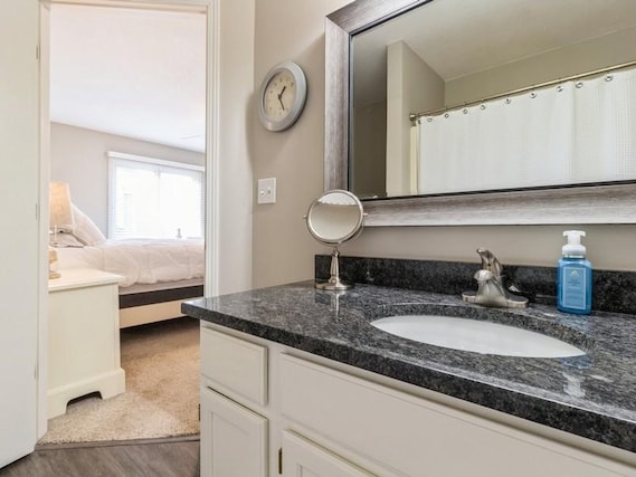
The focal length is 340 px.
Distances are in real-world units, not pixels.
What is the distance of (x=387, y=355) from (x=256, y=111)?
1338mm

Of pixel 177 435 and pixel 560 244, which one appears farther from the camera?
pixel 177 435

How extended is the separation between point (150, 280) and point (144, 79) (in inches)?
68.5

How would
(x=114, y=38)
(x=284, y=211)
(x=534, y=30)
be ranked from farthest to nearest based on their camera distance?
(x=114, y=38)
(x=284, y=211)
(x=534, y=30)

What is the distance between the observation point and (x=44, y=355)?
5.02ft

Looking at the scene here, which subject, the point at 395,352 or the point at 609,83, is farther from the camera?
the point at 609,83

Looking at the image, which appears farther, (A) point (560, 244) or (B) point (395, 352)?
(A) point (560, 244)

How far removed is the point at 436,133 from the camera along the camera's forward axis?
103 centimetres

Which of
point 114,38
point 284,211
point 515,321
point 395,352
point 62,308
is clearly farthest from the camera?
point 114,38

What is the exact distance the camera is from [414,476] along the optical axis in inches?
18.9

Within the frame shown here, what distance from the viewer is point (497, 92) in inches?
36.7

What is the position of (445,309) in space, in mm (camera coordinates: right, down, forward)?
(309, 174, 834)

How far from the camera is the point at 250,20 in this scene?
1547 millimetres

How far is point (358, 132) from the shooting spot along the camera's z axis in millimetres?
1196

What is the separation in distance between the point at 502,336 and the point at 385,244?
18.2 inches

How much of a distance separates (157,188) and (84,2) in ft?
13.1

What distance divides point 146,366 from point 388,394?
90.0 inches

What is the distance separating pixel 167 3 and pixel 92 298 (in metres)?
1.54

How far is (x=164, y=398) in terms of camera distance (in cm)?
189

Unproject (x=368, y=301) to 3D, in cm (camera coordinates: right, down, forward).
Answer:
(13, 16, 88)

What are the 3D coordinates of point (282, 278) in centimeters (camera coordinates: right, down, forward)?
(-15, 17, 143)

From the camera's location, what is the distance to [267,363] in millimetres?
689

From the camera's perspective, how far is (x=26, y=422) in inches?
55.4
